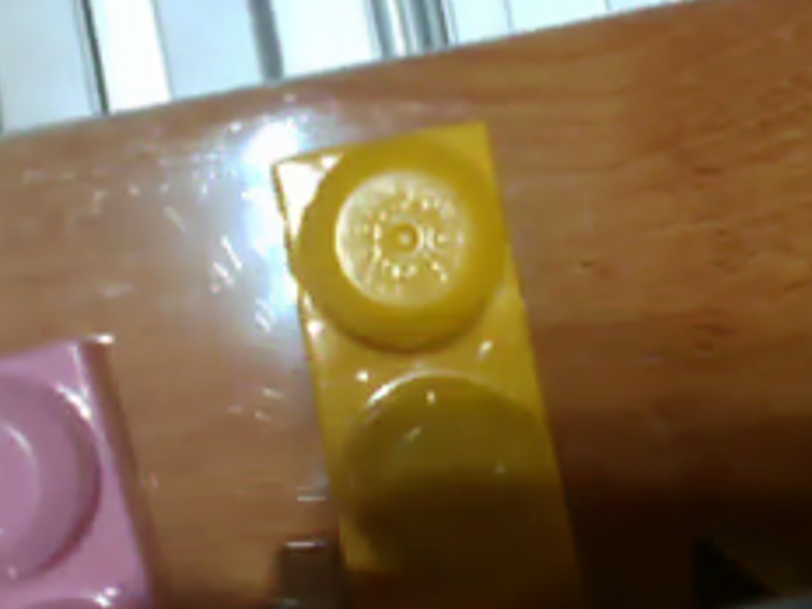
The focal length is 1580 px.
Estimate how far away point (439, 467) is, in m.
0.20
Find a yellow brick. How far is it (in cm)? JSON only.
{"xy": [404, 260], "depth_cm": 20.2}
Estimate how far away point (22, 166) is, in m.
0.24
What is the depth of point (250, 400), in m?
0.24
